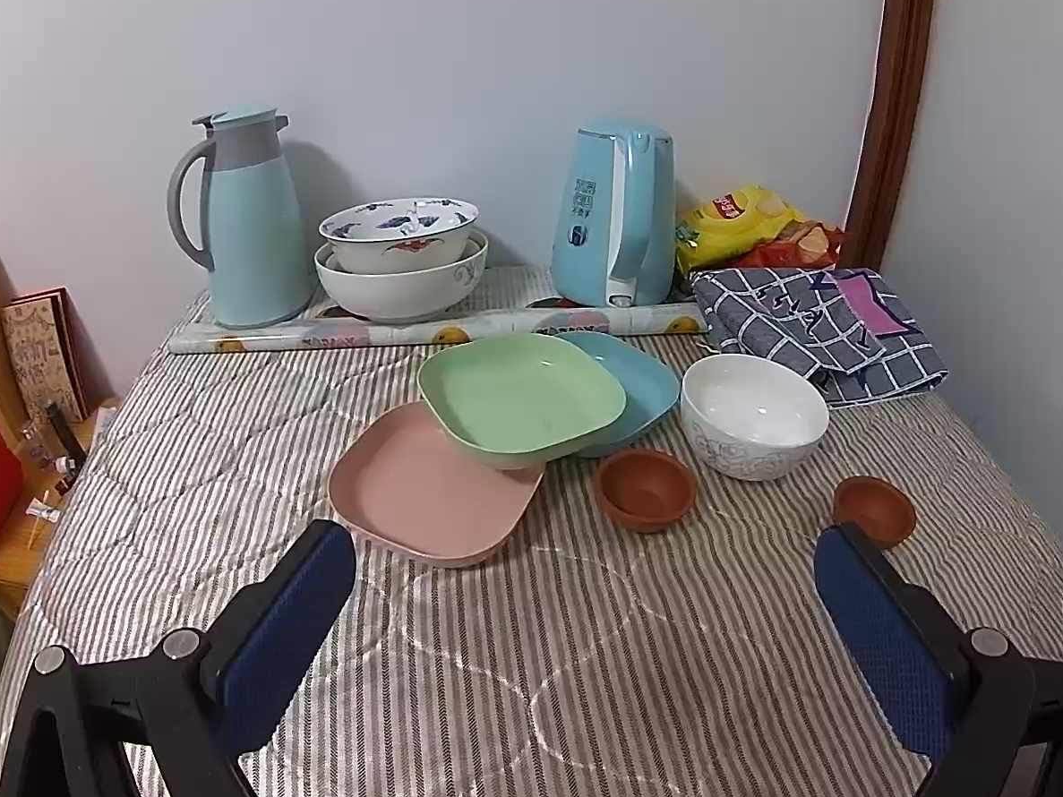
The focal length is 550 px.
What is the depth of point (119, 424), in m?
0.39
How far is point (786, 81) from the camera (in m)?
0.65
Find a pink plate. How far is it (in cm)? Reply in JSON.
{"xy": [404, 487], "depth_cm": 38.1}
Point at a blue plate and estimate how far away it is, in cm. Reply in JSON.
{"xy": [652, 386], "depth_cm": 48.8}
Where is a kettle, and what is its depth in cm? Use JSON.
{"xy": [612, 257], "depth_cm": 56.7}
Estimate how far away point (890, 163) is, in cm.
70.0
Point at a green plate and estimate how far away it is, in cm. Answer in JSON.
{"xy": [518, 402], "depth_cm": 42.9}
